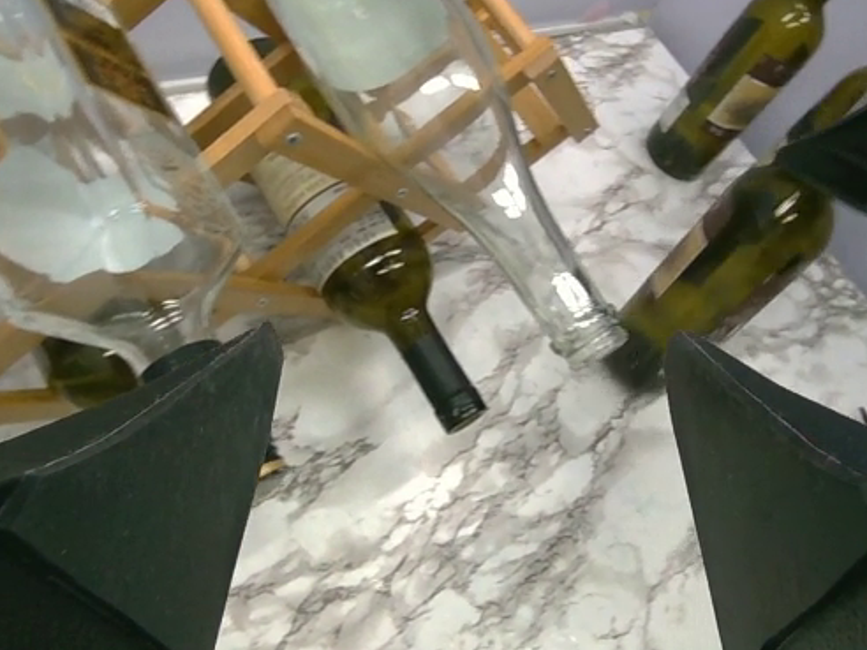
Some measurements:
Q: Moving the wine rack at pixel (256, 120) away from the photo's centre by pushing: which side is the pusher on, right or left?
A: right
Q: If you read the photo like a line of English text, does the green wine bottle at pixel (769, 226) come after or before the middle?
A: after
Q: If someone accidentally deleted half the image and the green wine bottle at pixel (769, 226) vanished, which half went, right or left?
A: right
